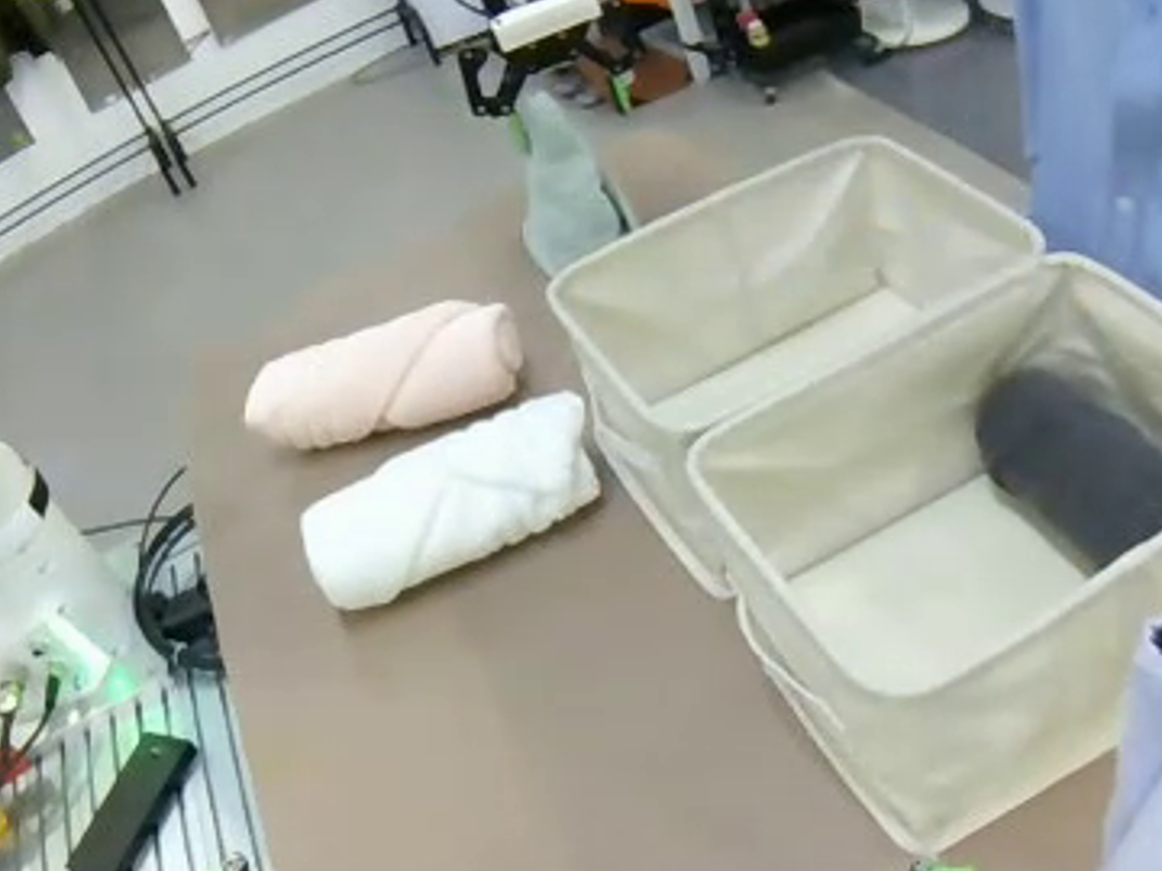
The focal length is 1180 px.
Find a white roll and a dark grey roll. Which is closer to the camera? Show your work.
White roll: pixel (479, 488), depth: about 79.2 cm
Dark grey roll: pixel (1066, 456), depth: about 64.3 cm
Comparison: 64.3 < 79.2
Closer: dark grey roll
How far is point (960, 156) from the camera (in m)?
2.579
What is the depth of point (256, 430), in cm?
96.0
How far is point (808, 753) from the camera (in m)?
0.647
